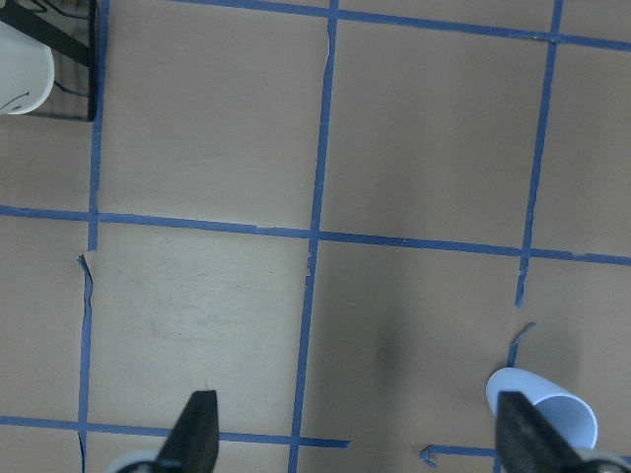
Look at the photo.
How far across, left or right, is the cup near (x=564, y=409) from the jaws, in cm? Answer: right: 24.0 cm
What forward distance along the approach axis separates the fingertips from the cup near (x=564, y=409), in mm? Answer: 292 mm
